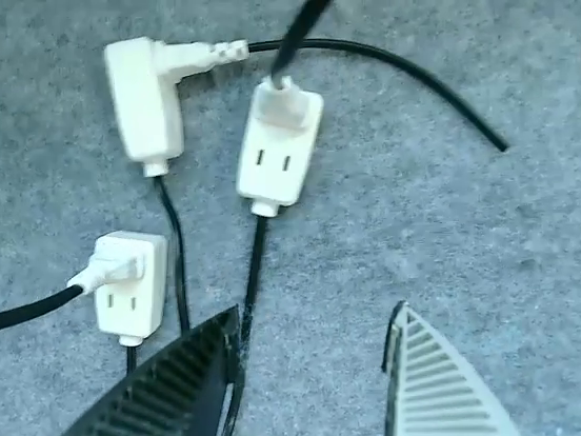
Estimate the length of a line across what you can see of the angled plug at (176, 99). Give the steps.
True span ≈ 4.5 cm
Edge pixels: (176, 44), (176, 156)
Span in the image = 156 − 44 = 112 px
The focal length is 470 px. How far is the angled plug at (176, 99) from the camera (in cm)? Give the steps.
Depth = focal length × true span / span in the image = 470 × 4.5 / 112 = 18.9 cm
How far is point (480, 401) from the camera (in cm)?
9.0
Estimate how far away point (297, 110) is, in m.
0.183
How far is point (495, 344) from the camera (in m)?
0.225
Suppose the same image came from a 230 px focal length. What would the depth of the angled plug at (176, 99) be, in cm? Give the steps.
Depth = focal length × true span / span in the image = 230 × 4.5 / 112 = 9.2 cm
